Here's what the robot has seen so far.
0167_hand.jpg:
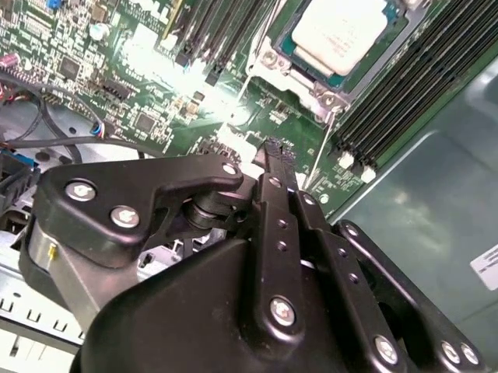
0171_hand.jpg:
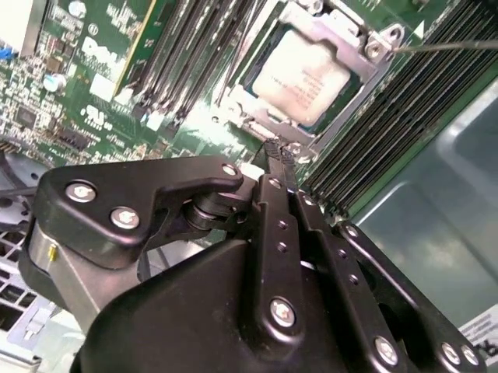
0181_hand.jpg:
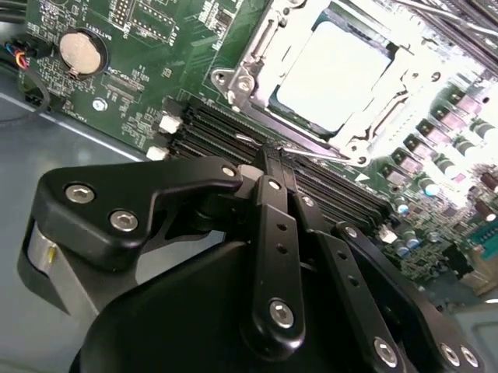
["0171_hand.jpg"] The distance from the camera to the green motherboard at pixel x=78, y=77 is one hundred eighty-one millimetres.
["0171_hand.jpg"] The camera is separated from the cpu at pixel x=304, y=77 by one hundred seventy millimetres.
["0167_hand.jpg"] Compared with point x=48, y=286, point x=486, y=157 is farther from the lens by eighty-three millimetres.
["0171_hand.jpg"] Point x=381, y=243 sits one hundred eighty-seven millimetres from the camera.
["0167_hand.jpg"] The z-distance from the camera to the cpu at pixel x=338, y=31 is one hundred seventy-seven millimetres.
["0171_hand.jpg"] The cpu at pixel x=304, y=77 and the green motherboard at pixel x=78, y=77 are one hundred thirty-two millimetres apart.
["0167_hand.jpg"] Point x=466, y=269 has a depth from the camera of one hundred thirty-eight millimetres.
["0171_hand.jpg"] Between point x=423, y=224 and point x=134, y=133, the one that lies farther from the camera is point x=134, y=133.
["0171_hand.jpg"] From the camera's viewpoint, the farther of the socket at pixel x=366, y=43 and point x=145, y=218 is the socket at pixel x=366, y=43.
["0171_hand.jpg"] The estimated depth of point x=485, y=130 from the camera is one hundred sixty-seven millimetres.
